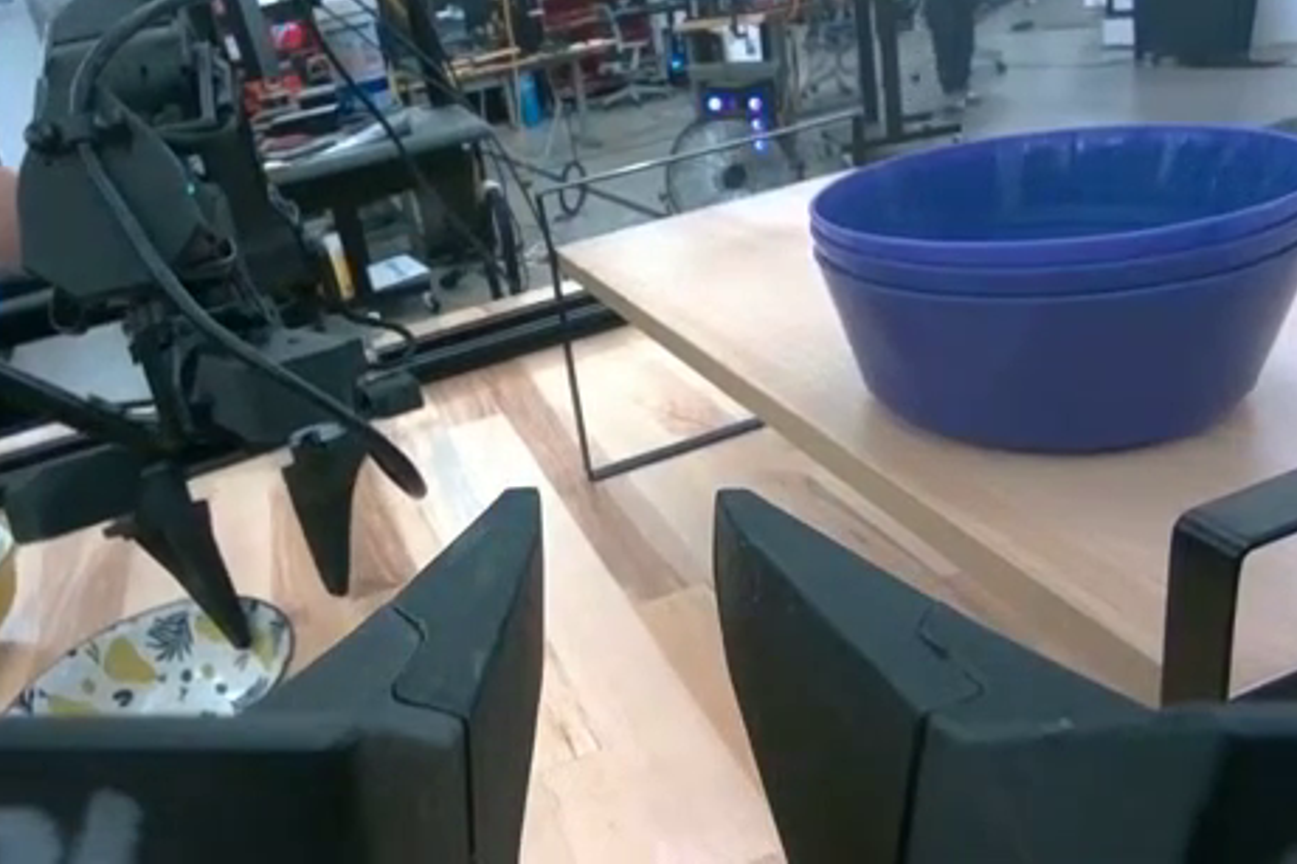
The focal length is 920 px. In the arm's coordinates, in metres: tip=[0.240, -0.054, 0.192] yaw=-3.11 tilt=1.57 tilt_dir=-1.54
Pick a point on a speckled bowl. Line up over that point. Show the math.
Speckled bowl: pixel (158, 668)
Where the gripper would land: below the image
Offset right in the image ~ -0.216 m
Offset up in the image ~ 0.247 m
Image right, in the arm's axes = (cos(yaw), sin(yaw)) = (cos(-3.11), sin(-3.11)) = (-1.000, -0.032)
Image up, in the arm's axes = (-sin(yaw), cos(yaw)) = (0.032, -1.000)
Move = offset right * image right + offset up * image up = -0.216 * (-1.000, -0.032) + 0.247 * (0.032, -1.000) = (0.224, -0.240) m
Goal = tip + move = (0.240, -0.054) + (0.224, -0.240) = (0.464, -0.294) m
Length of the move = sqrt(0.224**2 + (-0.240)**2) = 0.328 m
Lined up already (within 0.02 m)? 0.328 >= 0.02, so no
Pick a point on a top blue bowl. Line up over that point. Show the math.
Top blue bowl: pixel (1109, 192)
Where the gripper would land: below the image
Offset right in the image ~ 0.162 m
Offset up in the image ~ 0.179 m
Image right, in the arm's axes = (cos(yaw), sin(yaw)) = (cos(-3.11), sin(-3.11)) = (-1.000, -0.032)
Image up, in the arm's axes = (-sin(yaw), cos(yaw)) = (0.032, -1.000)
Move = offset right * image right + offset up * image up = 0.162 * (-1.000, -0.032) + 0.179 * (0.032, -1.000) = (-0.156, -0.184) m
Goal = tip + move = (0.240, -0.054) + (-0.156, -0.184) = (0.084, -0.238) m
Length of the move = sqrt((-0.156)**2 + (-0.184)**2) = 0.241 m
Lined up already (within 0.02 m)? 0.241 >= 0.02, so no
